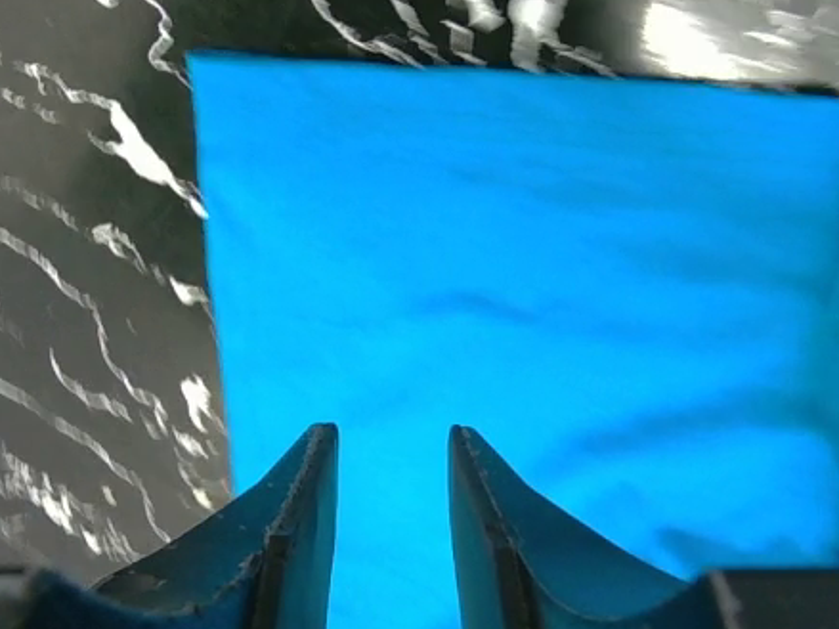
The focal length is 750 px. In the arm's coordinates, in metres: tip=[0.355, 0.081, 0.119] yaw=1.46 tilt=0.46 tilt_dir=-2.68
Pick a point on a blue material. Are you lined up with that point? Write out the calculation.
Blue material: pixel (700, 301)
Where the gripper would land: (478, 256)
Gap right in the picture ≈ 0.069 m
Gap up in the picture ≈ -0.008 m
Picture right, in the arm's axes = (cos(yaw), sin(yaw)) = (cos(1.46), sin(1.46)) = (0.111, 0.994)
Picture up, in the arm's axes = (-sin(yaw), cos(yaw)) = (-0.994, 0.111)
Move = gap right × picture right + gap up × picture up = 0.069 × (0.111, 0.994) + (-0.008) × (-0.994, 0.111) = (0.016, 0.068) m
Target = tip + move = (0.355, 0.081) + (0.016, 0.068) = (0.371, 0.149) m
Length of the move = √(0.016² + 0.068²) = 0.070 m
Lined up (within 0.02 m)? 0.070 ≥ 0.02, so no
